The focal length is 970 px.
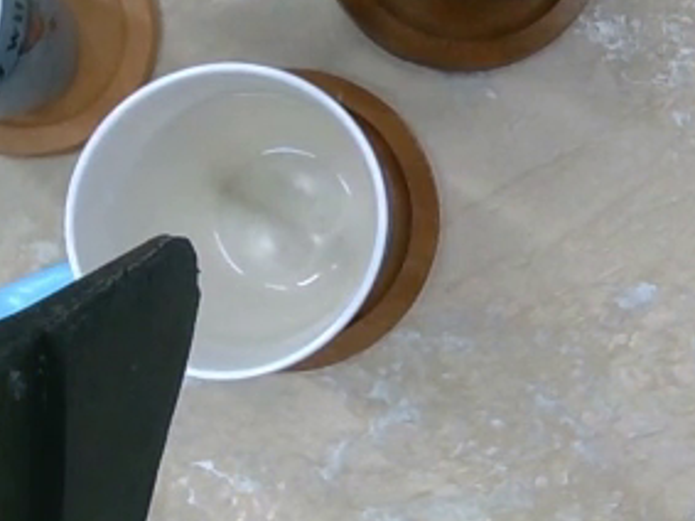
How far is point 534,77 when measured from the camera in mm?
357

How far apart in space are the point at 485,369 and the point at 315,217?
0.085 m

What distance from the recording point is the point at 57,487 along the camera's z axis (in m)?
0.111

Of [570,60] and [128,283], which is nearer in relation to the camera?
[128,283]

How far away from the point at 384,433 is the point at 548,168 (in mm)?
116

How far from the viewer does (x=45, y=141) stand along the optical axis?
36.9cm

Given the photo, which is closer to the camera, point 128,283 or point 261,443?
point 128,283

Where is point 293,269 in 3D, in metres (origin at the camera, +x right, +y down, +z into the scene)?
(-0.019, 0.002, 0.364)

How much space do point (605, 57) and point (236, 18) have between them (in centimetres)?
14.1

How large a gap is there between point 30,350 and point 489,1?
10.98 inches

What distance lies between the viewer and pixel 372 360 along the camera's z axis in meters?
0.367

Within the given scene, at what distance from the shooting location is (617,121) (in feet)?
1.166

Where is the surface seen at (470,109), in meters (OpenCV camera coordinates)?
(0.046, -0.057, 0.360)

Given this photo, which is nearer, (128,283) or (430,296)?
(128,283)

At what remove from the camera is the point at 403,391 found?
36.7 centimetres

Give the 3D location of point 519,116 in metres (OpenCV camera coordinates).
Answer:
(0.065, -0.054, 0.358)

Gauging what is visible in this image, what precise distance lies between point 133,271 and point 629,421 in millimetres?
271

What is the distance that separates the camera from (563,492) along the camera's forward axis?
36.4cm

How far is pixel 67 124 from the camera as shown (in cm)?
36.8

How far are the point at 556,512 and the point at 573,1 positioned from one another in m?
0.191

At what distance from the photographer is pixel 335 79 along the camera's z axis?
0.359 m
